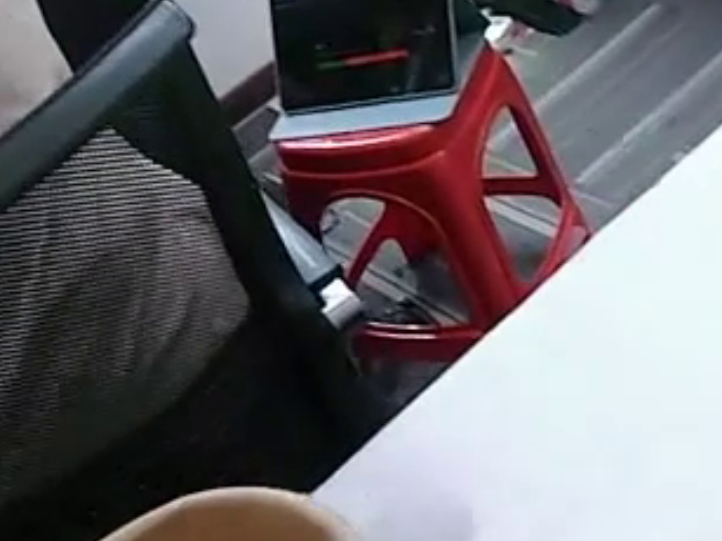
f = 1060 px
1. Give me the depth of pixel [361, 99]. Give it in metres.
The range from the camera to pixel [361, 99] is 1.43m.
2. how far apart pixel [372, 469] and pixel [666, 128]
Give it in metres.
The 3D distance between pixel [372, 469] and pixel [666, 128] comes to 1.56m.
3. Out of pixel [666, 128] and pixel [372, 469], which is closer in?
Of pixel [666, 128] and pixel [372, 469], the camera is closer to pixel [372, 469].
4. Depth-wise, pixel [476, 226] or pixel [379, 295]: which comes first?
Between pixel [476, 226] and pixel [379, 295], the one closer to the camera is pixel [476, 226].
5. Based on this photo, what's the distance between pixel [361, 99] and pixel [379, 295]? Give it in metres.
The distance from pixel [361, 99] to pixel [379, 295] is 0.47m.
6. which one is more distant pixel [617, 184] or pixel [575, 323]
Between pixel [617, 184] and pixel [575, 323], the more distant from the lens is pixel [617, 184].
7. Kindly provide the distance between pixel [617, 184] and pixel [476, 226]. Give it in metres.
The 3D distance between pixel [617, 184] and pixel [476, 226] comes to 0.58m.
